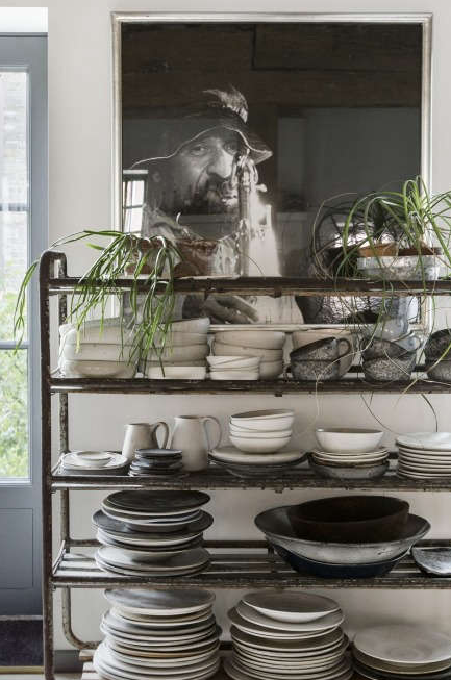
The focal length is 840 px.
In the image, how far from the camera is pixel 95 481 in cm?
205

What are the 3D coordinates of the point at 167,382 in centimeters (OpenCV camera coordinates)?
(-14, 10, 203)

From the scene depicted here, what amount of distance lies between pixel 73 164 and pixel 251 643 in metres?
1.38

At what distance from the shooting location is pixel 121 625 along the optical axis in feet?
7.00

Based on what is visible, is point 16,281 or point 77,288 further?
point 16,281

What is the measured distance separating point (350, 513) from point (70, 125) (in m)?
1.34

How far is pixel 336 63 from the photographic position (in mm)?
2398

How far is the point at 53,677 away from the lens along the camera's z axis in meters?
2.10

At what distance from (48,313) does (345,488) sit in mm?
841

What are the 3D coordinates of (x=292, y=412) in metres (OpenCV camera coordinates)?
(0.17, 0.19, 2.20)

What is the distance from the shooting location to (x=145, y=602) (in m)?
2.17

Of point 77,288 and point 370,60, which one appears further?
point 370,60

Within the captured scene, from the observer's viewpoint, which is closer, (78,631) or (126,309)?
(126,309)

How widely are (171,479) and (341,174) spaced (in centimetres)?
101

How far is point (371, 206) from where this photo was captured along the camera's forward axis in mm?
2372

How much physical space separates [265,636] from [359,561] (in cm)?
31

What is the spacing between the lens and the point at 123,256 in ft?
6.76

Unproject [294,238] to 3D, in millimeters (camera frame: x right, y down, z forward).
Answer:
(197, -292, 2413)

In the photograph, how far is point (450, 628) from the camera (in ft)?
8.30

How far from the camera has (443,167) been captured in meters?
2.45

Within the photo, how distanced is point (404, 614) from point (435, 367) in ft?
2.83
